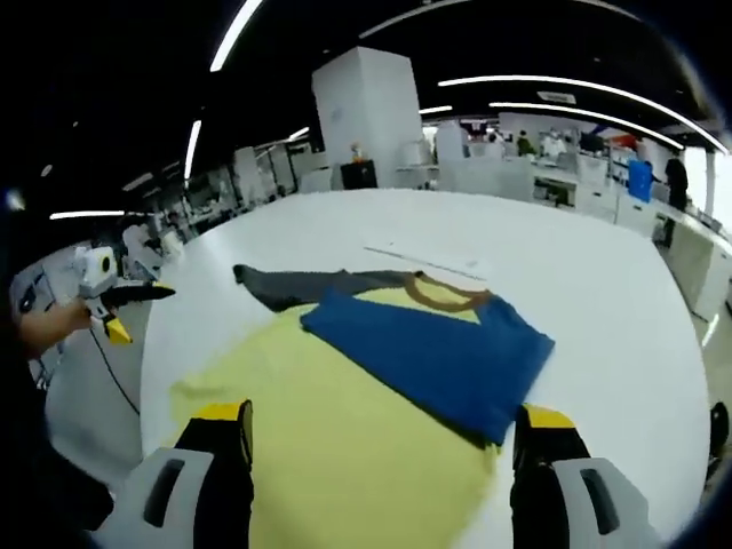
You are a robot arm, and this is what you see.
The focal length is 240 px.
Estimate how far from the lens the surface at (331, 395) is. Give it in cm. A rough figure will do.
Close to 23cm.
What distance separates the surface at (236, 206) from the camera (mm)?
4656mm from the camera.
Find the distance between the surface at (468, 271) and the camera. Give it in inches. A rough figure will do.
Maybe 15in.
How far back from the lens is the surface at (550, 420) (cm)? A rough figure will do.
Its depth is about 7cm.
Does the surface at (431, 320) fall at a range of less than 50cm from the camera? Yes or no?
yes
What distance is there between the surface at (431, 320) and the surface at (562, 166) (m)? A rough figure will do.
Estimated: 3.80m.
